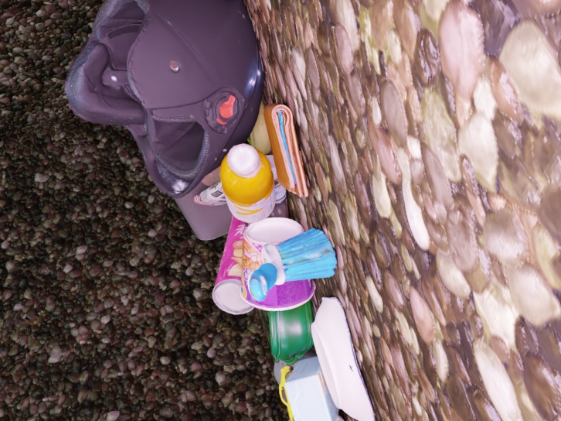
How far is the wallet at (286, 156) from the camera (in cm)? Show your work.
Edge pixels: (278, 104), (298, 196)
Real size across the line of sight ~ 11.1 cm
Size in the image = sqrt((298 - 278)**2 + (196 - 104)**2) = 94 px
Focal length ~ 710 px
Distance from the camera = focal length * real size / size in the image = 710 * 11.1 / 94 = 83.8 cm
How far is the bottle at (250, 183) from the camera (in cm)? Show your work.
Edge pixels: (247, 144), (247, 223)
Real size across the line of sight ~ 10.2 cm
Size in the image = 223 - 144 = 79 px
Distance from the camera = focal length * real size / size in the image = 710 * 10.2 / 79 = 91.7 cm
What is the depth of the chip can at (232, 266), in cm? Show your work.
Edge pixels: (233, 219), (241, 314)
Real size across the line of sight ~ 15.4 cm
Size in the image = sqrt((241 - 233)**2 + (314 - 219)**2) = 95 px
Distance from the camera = focal length * real size / size in the image = 710 * 15.4 / 95 = 115.1 cm
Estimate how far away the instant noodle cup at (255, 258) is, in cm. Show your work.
Edge pixels: (277, 217), (277, 311)
Real size across the line of sight ~ 13.1 cm
Size in the image = 311 - 217 = 94 px
Distance from the camera = focal length * real size / size in the image = 710 * 13.1 / 94 = 98.9 cm
